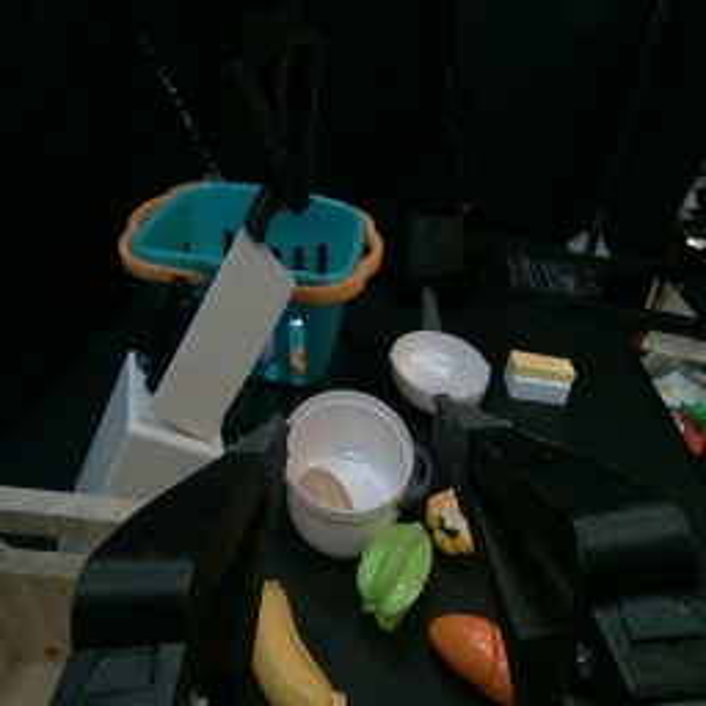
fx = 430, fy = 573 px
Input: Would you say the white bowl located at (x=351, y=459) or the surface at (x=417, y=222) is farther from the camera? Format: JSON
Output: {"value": "surface at (x=417, y=222)"}
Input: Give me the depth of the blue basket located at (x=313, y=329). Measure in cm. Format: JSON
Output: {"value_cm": 48.7}
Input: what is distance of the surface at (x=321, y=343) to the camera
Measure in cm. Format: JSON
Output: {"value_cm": 50.6}
